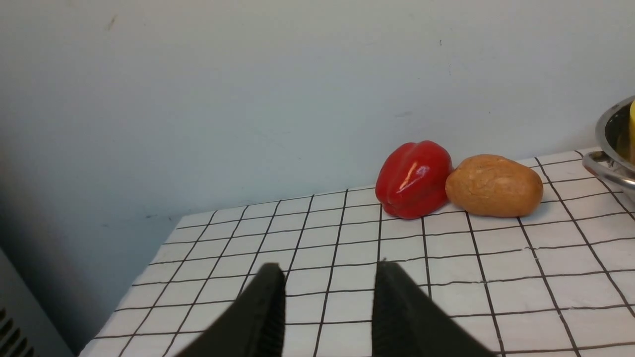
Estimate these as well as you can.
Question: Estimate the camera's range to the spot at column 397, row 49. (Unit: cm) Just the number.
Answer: 52

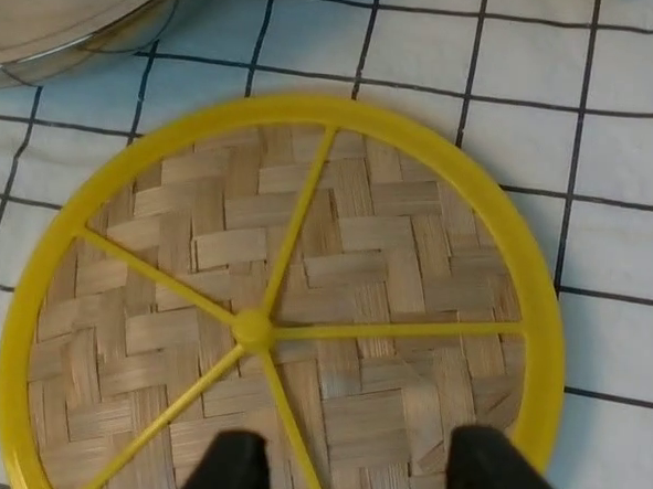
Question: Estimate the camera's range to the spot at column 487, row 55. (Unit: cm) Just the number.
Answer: 43

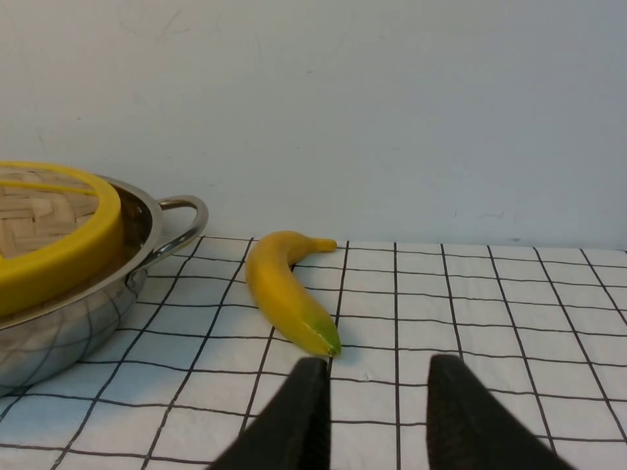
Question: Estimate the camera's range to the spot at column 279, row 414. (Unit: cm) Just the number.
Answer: 9

